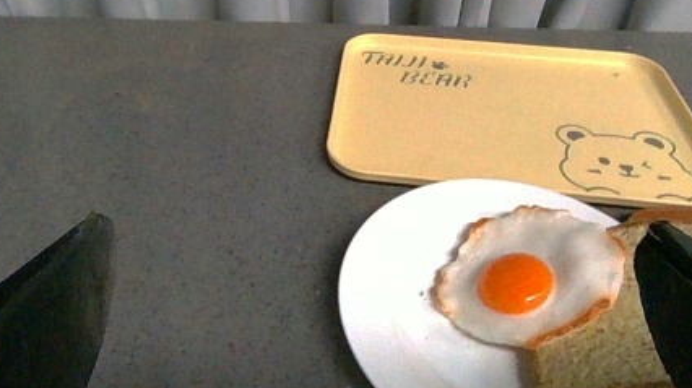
### Would you mind estimating how wide the fried egg is, in meters? No need to be exact.
0.10 metres

### For this image, determine the depth of the fried egg. [meters] No need to be exact.
0.36 metres

